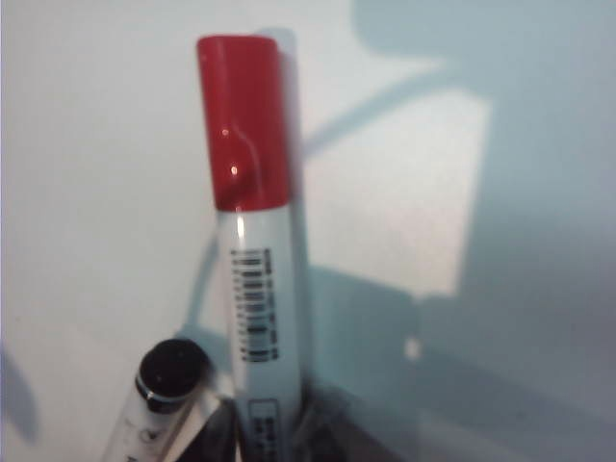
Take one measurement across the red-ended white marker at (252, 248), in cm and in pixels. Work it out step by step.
Actual span ≈ 1.4 cm
Edge pixels: (219, 252), (292, 244)
Apparent span = sqrt((292 - 219)^2 + (252 - 244)^2) = 73 px
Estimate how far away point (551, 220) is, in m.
0.071
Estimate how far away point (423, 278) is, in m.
0.083
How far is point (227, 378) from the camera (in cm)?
11.3
